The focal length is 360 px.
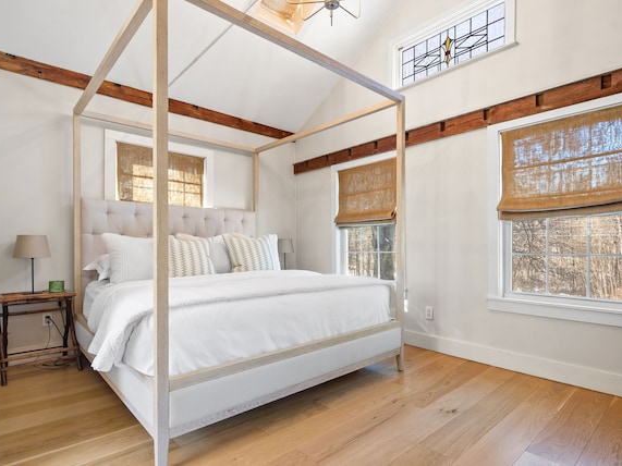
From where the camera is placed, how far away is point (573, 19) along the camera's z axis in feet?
8.36

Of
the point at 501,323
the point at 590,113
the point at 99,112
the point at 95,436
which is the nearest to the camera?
the point at 95,436

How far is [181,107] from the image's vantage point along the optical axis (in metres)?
3.93

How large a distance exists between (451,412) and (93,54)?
390 centimetres

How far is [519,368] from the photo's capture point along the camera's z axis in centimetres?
278

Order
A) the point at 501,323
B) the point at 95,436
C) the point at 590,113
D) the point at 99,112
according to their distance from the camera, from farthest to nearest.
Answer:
the point at 99,112
the point at 501,323
the point at 590,113
the point at 95,436

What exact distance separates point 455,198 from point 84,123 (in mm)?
3405

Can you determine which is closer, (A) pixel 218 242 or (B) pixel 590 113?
(B) pixel 590 113

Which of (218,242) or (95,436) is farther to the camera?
(218,242)

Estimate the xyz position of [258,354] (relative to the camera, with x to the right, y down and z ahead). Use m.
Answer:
(-0.28, 0.65, 1.97)

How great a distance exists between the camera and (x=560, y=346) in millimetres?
2597

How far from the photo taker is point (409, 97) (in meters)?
3.59

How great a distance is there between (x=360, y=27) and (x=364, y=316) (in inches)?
119

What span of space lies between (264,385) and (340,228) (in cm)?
265

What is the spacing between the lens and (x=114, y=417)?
82.5 inches

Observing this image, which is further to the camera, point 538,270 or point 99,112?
point 99,112

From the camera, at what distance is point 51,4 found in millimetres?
2818

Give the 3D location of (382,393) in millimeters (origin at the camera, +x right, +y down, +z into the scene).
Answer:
(481, 1070, 2413)

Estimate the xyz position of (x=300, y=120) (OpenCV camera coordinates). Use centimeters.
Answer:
(-14, -147, 476)

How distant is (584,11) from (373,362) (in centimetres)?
289

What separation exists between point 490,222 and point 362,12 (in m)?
2.45

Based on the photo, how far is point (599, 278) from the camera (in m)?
2.52

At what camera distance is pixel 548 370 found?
104 inches
